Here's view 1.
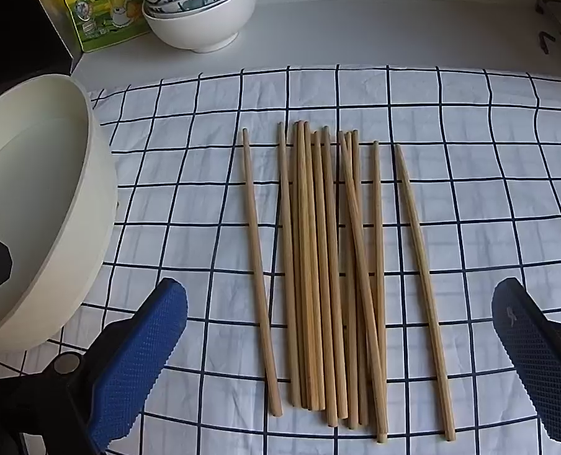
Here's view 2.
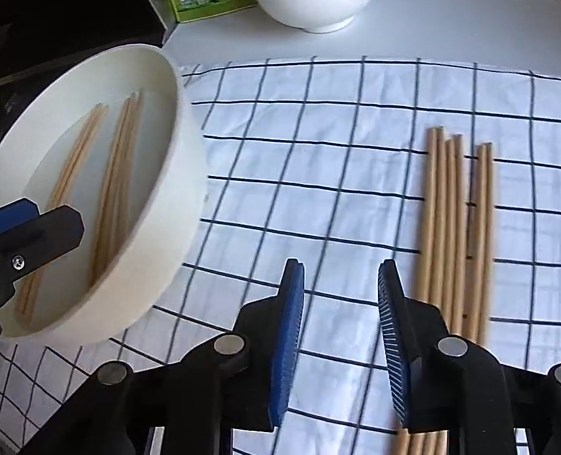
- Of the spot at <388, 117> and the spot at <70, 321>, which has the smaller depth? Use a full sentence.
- In this photo, of the spot at <388, 117> and the spot at <70, 321>, the one closer to the camera is the spot at <70, 321>.
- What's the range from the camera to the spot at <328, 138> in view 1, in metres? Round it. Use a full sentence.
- Looking through the camera, the spot at <328, 138> in view 1 is about 0.32m away.
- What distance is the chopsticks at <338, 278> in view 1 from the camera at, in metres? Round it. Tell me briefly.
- The depth of the chopsticks at <338, 278> in view 1 is 0.27m.
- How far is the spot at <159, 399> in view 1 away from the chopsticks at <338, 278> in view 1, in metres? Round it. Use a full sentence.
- The Euclidean distance from the spot at <159, 399> in view 1 to the chopsticks at <338, 278> in view 1 measures 0.16m.
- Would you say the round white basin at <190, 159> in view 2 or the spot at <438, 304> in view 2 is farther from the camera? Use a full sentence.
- Of the round white basin at <190, 159> in view 2 and the spot at <438, 304> in view 2, the one farther from the camera is the round white basin at <190, 159> in view 2.
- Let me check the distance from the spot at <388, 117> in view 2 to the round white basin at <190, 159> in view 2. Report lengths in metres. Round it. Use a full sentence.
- The segment joining the spot at <388, 117> in view 2 and the round white basin at <190, 159> in view 2 has a length of 0.16m.
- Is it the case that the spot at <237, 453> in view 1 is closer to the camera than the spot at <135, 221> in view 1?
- yes
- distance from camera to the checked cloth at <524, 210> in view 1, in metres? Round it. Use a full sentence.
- The range from the camera to the checked cloth at <524, 210> in view 1 is 0.26m.
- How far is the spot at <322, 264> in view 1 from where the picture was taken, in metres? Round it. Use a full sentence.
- The camera sees the spot at <322, 264> in view 1 at a depth of 0.27m.
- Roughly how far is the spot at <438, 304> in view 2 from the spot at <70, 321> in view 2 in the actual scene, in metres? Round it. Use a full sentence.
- The 3D distance between the spot at <438, 304> in view 2 and the spot at <70, 321> in view 2 comes to 0.23m.
